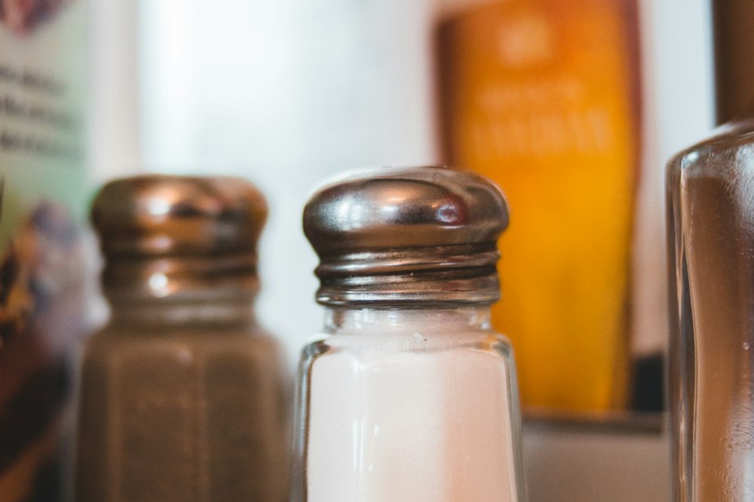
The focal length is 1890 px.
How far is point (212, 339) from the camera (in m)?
0.369
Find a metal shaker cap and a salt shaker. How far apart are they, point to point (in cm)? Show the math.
Metal shaker cap: pixel (408, 236), depth ≈ 32.3 cm
Salt shaker: pixel (409, 478), depth ≈ 32.5 cm
Gap across the image ≈ 4.2 cm
Depth gap = 32.5 - 32.3 = 0.2 cm
Total distance = √(gap across the image² + depth gap²) = √(4.2² + 0.2²) = 4.2 cm
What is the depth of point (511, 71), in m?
0.400
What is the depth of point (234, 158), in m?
0.456
